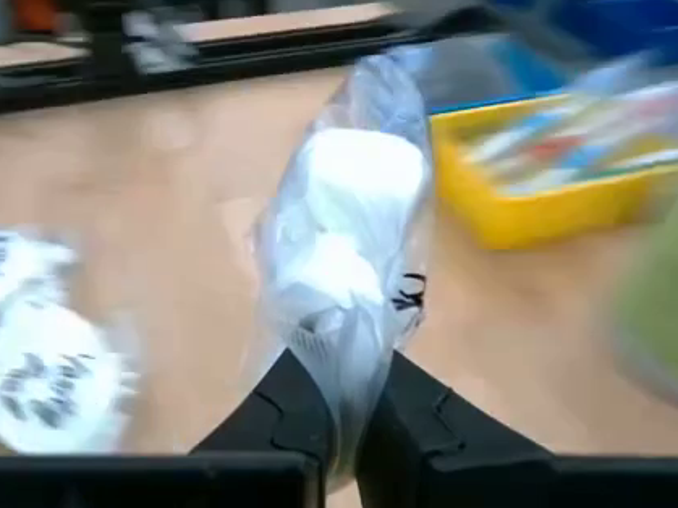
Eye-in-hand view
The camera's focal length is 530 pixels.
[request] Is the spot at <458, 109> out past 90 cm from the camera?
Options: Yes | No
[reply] No
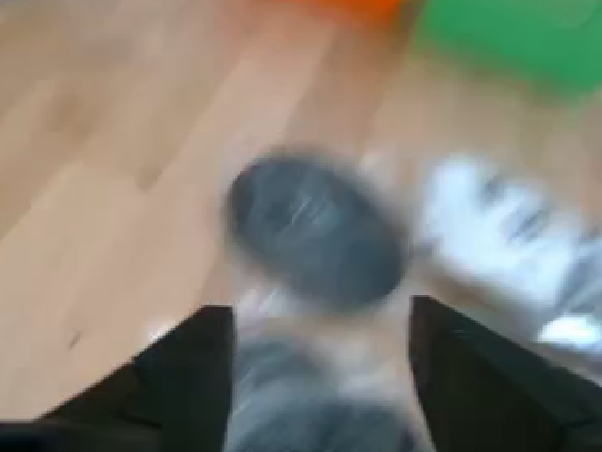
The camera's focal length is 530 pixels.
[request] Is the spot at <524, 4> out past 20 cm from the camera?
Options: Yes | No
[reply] Yes
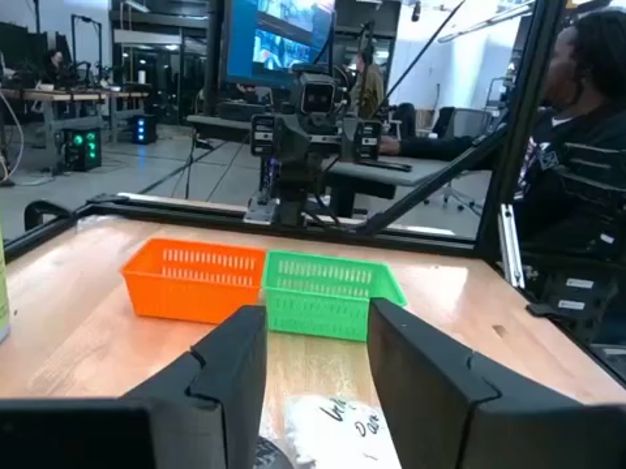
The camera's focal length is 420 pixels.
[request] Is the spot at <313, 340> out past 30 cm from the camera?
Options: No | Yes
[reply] Yes
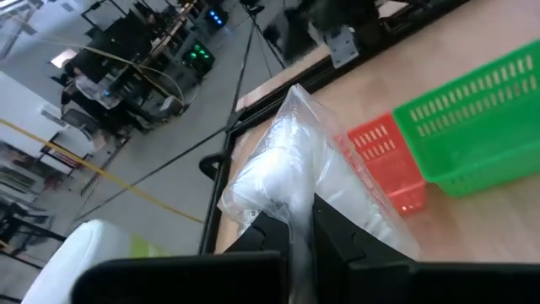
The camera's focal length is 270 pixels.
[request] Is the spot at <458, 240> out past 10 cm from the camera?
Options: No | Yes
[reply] Yes
